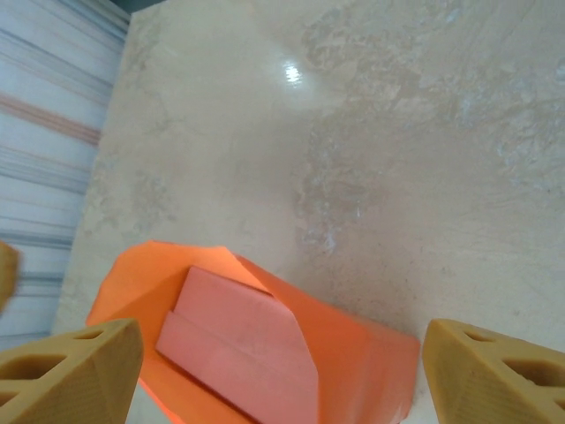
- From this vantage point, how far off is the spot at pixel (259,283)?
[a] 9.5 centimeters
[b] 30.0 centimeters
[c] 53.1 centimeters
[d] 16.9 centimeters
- [d] 16.9 centimeters
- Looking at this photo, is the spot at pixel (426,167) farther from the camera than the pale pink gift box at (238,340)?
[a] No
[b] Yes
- [b] Yes
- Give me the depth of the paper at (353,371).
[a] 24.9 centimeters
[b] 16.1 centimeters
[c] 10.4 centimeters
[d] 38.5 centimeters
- [b] 16.1 centimeters
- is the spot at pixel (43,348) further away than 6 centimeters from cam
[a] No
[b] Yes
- [b] Yes
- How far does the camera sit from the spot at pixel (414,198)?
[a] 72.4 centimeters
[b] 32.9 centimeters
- [b] 32.9 centimeters
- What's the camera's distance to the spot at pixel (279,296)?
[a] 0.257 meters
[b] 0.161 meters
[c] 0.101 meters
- [b] 0.161 meters
